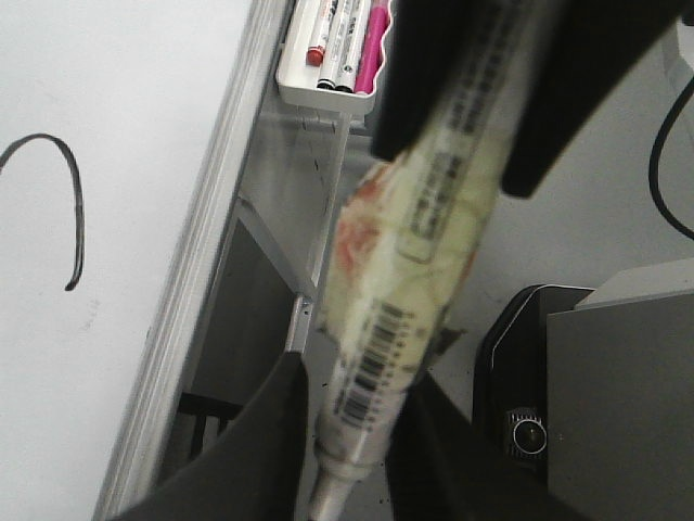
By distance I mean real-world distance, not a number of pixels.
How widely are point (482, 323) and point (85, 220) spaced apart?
0.94 m

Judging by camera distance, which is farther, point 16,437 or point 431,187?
point 16,437

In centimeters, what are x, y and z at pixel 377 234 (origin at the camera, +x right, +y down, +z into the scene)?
(0.5, -0.1, 8.6)

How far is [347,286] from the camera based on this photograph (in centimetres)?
9.4

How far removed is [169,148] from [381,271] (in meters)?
0.19

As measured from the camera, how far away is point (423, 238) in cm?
8.3

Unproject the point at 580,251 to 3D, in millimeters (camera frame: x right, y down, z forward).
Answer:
(477, 25, 1102)

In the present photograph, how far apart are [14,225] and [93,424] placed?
8.1 cm

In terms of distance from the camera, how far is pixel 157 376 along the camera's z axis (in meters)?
0.23

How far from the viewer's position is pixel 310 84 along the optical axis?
450 mm

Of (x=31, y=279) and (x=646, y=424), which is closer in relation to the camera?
(x=31, y=279)

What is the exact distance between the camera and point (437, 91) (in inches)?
3.00

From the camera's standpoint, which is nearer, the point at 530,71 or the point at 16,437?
the point at 530,71

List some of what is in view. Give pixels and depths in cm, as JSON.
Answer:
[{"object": "small white tray", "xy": [325, 92], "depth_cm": 44.1}]

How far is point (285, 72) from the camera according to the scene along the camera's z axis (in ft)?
1.48

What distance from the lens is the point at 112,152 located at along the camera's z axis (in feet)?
0.74

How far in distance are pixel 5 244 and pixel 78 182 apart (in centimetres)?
3.5

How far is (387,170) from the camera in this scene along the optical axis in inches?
3.34
